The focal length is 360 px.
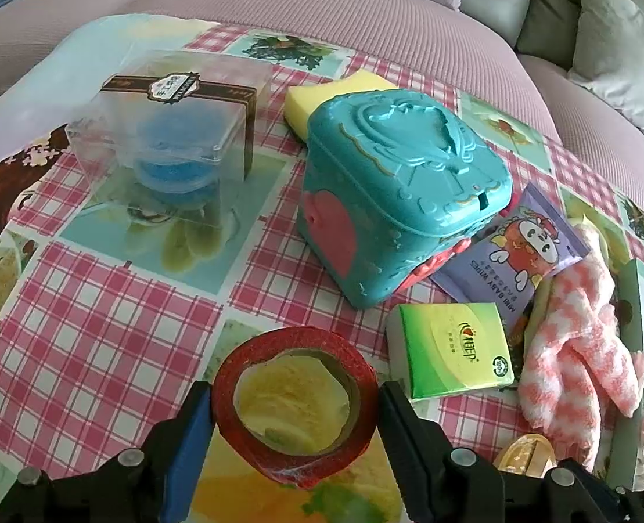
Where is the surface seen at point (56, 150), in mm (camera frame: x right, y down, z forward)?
(-201, -93, 210)

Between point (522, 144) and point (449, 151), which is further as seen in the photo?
point (522, 144)

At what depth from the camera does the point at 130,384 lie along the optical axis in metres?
0.14

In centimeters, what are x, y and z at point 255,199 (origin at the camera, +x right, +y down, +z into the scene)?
(-4.1, -3.9, 21.9)

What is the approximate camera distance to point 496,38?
639 millimetres

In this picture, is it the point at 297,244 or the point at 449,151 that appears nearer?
the point at 449,151

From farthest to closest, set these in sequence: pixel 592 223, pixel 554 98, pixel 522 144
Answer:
pixel 554 98
pixel 522 144
pixel 592 223

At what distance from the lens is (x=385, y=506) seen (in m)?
0.14

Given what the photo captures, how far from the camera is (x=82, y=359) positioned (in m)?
0.14

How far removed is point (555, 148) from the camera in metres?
0.35

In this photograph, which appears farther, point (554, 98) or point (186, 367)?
point (554, 98)

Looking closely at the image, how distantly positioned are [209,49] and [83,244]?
0.827 feet

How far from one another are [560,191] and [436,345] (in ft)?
0.88

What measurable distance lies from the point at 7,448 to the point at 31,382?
0.133ft

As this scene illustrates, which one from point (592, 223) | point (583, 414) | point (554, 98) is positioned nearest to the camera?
point (583, 414)

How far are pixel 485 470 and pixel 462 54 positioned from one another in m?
0.56

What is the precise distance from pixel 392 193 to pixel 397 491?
0.14 m

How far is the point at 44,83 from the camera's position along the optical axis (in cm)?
25.1

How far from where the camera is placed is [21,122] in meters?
0.22

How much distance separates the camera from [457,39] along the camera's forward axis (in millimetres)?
485

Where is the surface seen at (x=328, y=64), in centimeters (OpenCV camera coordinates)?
(1.1, -20.4, 32.8)

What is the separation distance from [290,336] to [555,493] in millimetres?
94

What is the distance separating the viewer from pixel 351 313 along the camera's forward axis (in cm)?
18.9
